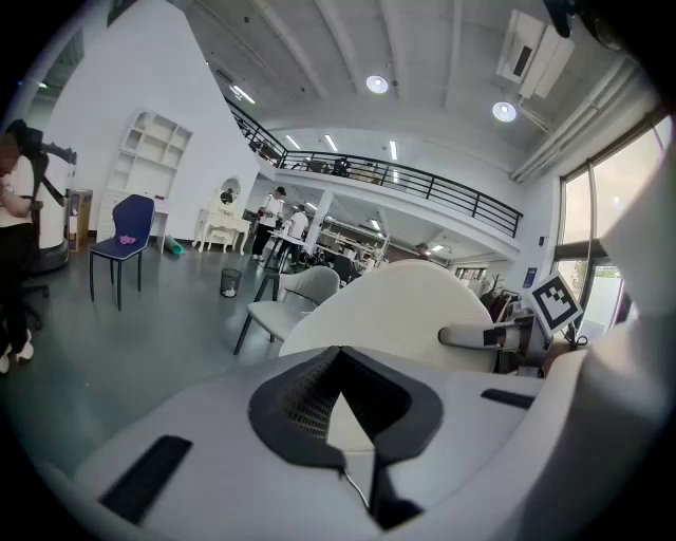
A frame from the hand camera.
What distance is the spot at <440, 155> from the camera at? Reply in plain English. The photo places the spot at <440, 155> at a depth of 351 cm.
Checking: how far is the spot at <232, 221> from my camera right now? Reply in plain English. Looking through the camera, the spot at <232, 221> is about 272 cm away.
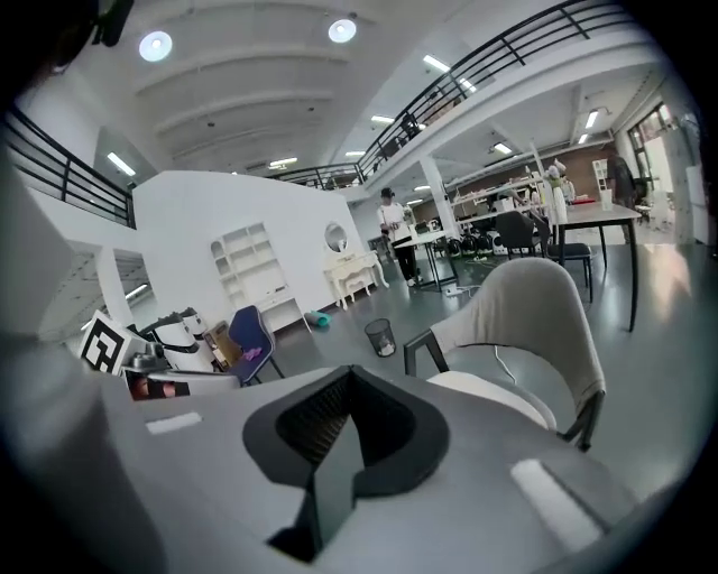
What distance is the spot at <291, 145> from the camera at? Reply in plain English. The photo places the spot at <291, 145> at a depth of 497 cm.
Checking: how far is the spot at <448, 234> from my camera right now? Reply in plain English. Looking through the camera, the spot at <448, 234> is about 338 cm away.
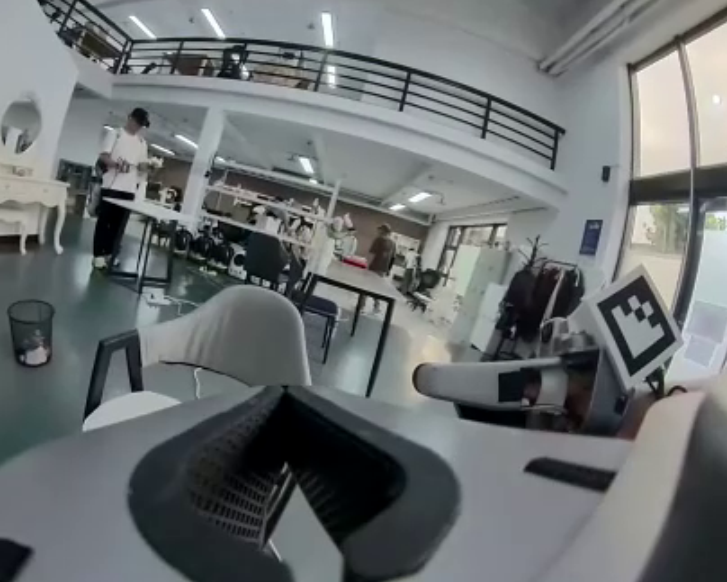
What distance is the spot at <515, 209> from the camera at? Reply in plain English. The photo places the spot at <515, 209> at a depth of 468 cm.
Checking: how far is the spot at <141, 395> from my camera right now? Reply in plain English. Looking through the camera, the spot at <141, 395> is about 53 cm away.
